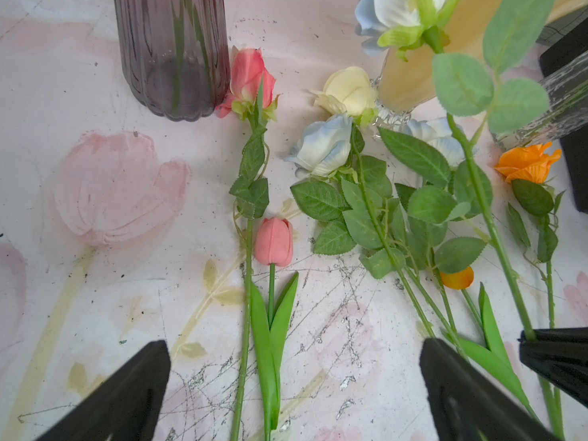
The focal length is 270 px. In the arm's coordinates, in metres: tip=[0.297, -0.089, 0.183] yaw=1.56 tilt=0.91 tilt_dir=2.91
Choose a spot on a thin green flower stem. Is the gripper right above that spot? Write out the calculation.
Thin green flower stem: at (471, 305)
Spot straight below the gripper: (245, 339)
Gap right in the image ≈ 0.267 m
Gap up in the image ≈ 0.031 m
Image right, in the arm's axes = (cos(yaw), sin(yaw)) = (cos(1.56), sin(1.56)) = (0.011, 1.000)
Image up, in the arm's axes = (-sin(yaw), cos(yaw)) = (-1.000, 0.011)
Move = gap right × image right + gap up × image up = 0.267 × (0.011, 1.000) + 0.031 × (-1.000, 0.011) = (-0.028, 0.267) m
Target = tip + move = (0.297, -0.089) + (-0.028, 0.267) = (0.269, 0.178) m
Distance to move = √((-0.028)² + 0.267²) = 0.268 m
Lined up (within 0.02 m)? 0.268 ≥ 0.02, so no
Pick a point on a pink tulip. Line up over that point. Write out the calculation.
Pink tulip: at (274, 235)
Spot straight below the gripper: (245, 339)
Gap right in the image ≈ 0.017 m
Gap up in the image ≈ 0.082 m
Image right, in the arm's axes = (cos(yaw), sin(yaw)) = (cos(1.56), sin(1.56)) = (0.011, 1.000)
Image up, in the arm's axes = (-sin(yaw), cos(yaw)) = (-1.000, 0.011)
Move = gap right × image right + gap up × image up = 0.017 × (0.011, 1.000) + 0.082 × (-1.000, 0.011) = (-0.082, 0.018) m
Target = tip + move = (0.297, -0.089) + (-0.082, 0.018) = (0.215, -0.071) m
Distance to move = √((-0.082)² + 0.018²) = 0.084 m
Already lined up (within 0.02 m)? 0.084 ≥ 0.02, so no
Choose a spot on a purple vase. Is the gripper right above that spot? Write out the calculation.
Purple vase: at (170, 13)
Spot straight below the gripper: (245, 339)
Gap right in the image ≈ -0.079 m
Gap up in the image ≈ 0.202 m
Image right, in the arm's axes = (cos(yaw), sin(yaw)) = (cos(1.56), sin(1.56)) = (0.011, 1.000)
Image up, in the arm's axes = (-sin(yaw), cos(yaw)) = (-1.000, 0.011)
Move = gap right × image right + gap up × image up = -0.079 × (0.011, 1.000) + 0.202 × (-1.000, 0.011) = (-0.203, -0.077) m
Target = tip + move = (0.297, -0.089) + (-0.203, -0.077) = (0.094, -0.166) m
Distance to move = √((-0.203)² + (-0.077)²) = 0.217 m
Lined up (within 0.02 m)? 0.217 ≥ 0.02, so no
